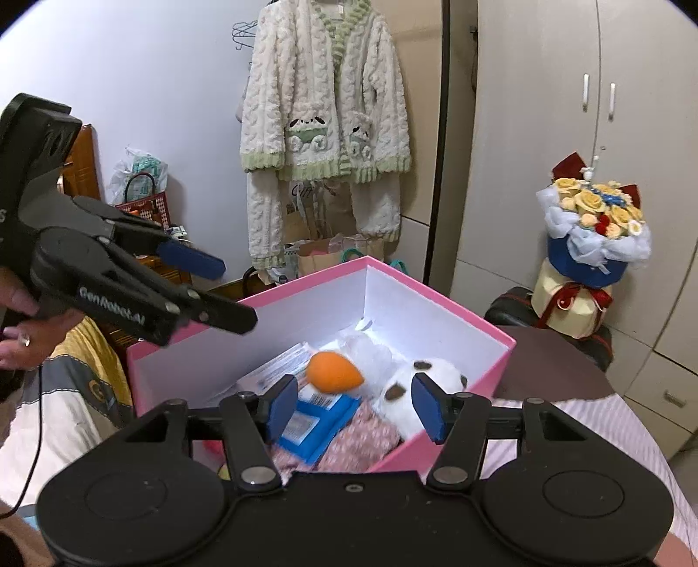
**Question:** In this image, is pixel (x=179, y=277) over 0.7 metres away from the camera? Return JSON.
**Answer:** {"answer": true}

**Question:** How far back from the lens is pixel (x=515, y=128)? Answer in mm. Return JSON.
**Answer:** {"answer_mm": 710}

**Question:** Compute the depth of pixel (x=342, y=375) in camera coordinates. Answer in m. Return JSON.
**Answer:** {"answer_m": 0.299}

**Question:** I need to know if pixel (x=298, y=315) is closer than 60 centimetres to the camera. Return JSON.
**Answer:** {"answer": true}

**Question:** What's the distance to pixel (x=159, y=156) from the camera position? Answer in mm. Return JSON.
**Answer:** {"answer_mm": 1107}

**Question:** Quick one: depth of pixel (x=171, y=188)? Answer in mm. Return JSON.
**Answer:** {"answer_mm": 1216}

